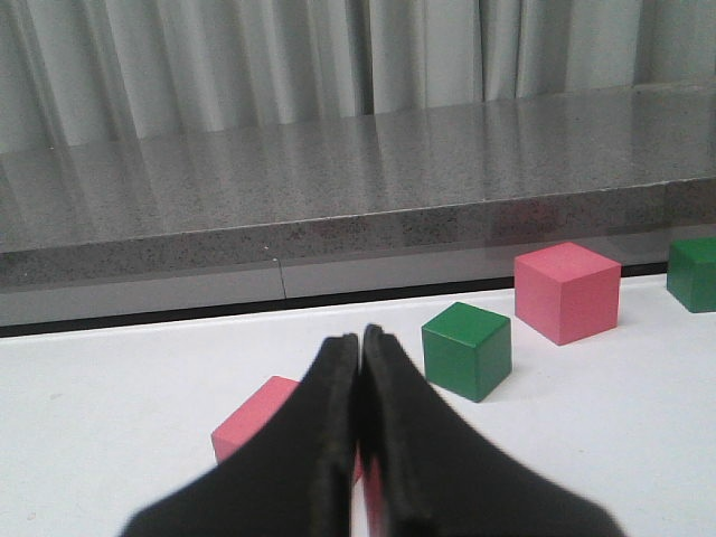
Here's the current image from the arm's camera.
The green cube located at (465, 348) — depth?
approx. 39.2cm
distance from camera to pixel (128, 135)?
approx. 117.5cm
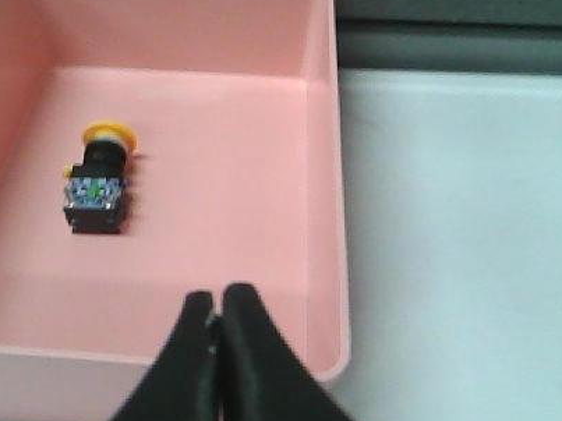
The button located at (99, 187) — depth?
approx. 42.9cm
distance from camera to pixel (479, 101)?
approx. 55.7cm
